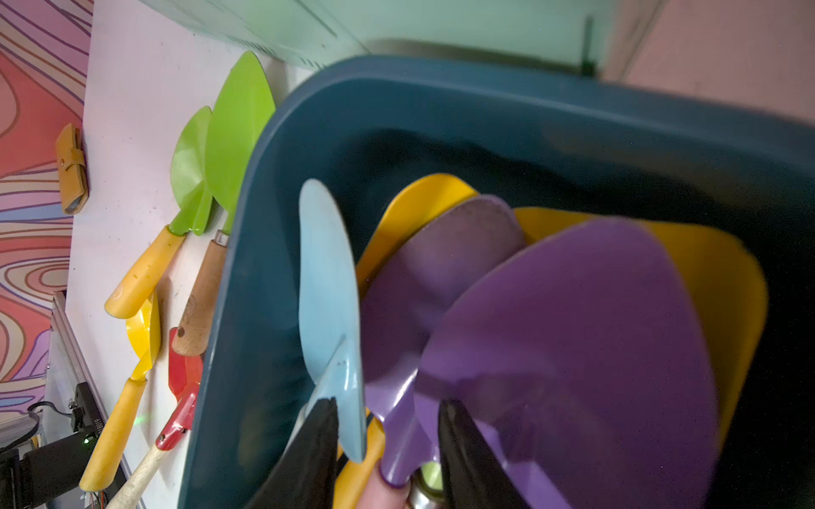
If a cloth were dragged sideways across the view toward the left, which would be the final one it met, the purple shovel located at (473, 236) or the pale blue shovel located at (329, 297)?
the pale blue shovel
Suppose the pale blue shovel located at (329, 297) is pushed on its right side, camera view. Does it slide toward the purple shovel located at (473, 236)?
no
